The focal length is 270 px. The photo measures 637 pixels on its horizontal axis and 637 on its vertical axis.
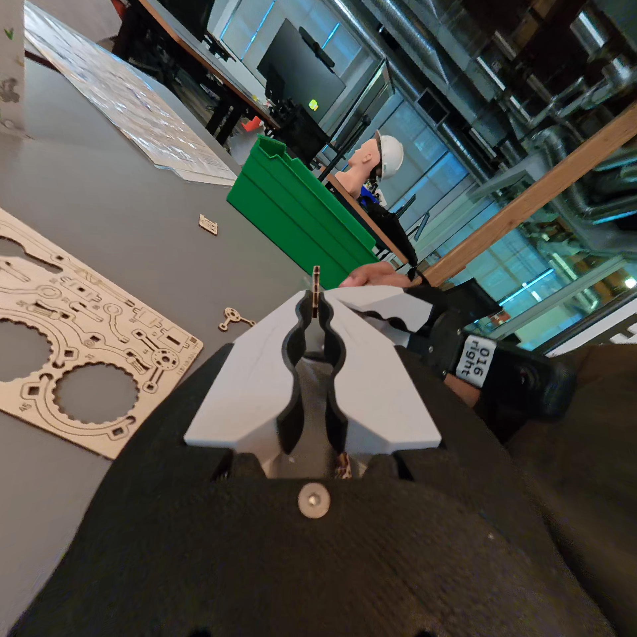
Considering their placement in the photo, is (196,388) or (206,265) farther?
(206,265)

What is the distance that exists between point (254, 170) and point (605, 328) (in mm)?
838

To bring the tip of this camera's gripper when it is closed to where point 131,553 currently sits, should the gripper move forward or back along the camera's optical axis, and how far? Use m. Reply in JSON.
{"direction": "back", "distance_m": 0.109}

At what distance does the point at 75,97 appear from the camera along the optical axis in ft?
0.955

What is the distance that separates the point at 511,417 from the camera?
0.293 metres

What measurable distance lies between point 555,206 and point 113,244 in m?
4.496

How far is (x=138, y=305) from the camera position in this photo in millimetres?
178

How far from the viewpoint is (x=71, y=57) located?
34.2 cm

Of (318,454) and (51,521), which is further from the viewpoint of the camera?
(318,454)

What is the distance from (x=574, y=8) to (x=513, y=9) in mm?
752

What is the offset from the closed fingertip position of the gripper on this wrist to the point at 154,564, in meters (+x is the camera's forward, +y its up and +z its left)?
(-0.110, -0.053, 0.026)

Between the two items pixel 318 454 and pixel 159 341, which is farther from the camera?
pixel 318 454

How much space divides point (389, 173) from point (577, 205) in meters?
2.881

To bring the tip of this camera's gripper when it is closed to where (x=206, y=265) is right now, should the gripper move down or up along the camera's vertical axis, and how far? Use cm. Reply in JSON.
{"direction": "up", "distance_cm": 3.8}

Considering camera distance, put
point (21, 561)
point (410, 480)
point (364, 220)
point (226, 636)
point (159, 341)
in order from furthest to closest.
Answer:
point (364, 220) → point (159, 341) → point (21, 561) → point (410, 480) → point (226, 636)

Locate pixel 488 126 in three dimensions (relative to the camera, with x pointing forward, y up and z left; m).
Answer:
(4.067, 2.921, -2.582)

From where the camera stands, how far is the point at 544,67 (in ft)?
9.897

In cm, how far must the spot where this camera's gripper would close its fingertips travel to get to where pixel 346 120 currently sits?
116.2

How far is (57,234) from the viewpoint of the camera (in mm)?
171

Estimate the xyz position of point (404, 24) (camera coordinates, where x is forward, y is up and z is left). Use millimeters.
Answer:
(3814, 4202, -1224)

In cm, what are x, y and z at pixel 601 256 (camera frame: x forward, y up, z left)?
(324.1, 75.4, -343.4)

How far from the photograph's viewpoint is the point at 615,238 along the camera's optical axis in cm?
302.9

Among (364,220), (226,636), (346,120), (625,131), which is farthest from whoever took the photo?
(625,131)

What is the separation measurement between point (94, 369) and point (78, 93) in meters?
0.356

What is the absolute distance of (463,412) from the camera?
0.235 feet

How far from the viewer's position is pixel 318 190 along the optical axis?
56.7cm

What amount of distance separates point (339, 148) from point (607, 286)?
449.9 centimetres
